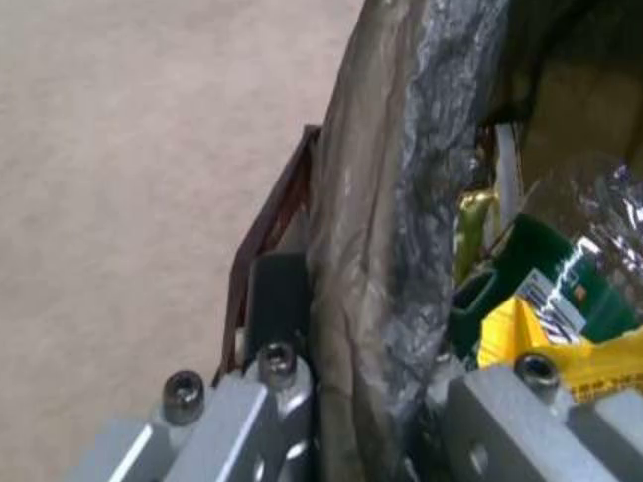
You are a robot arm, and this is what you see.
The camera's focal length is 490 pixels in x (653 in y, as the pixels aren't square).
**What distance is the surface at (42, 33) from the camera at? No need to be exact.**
about 0.65 meters

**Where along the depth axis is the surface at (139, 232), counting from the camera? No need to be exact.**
about 0.51 meters

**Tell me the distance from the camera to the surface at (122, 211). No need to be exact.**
about 0.52 meters

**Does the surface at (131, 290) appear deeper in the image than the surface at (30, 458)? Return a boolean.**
true

